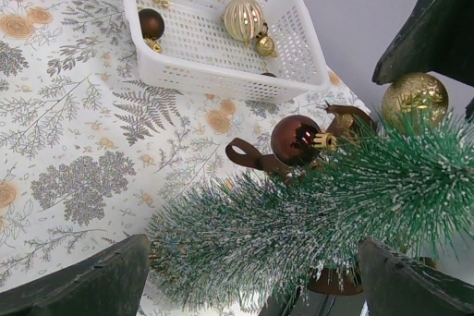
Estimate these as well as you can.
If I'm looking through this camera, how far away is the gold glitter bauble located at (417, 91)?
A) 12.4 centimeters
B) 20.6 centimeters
B)
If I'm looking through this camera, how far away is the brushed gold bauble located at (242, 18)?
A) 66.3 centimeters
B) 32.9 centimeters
A)
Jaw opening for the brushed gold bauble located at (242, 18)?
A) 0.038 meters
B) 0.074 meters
B)
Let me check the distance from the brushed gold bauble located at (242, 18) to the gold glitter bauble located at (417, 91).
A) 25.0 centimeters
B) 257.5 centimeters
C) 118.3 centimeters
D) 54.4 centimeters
D)
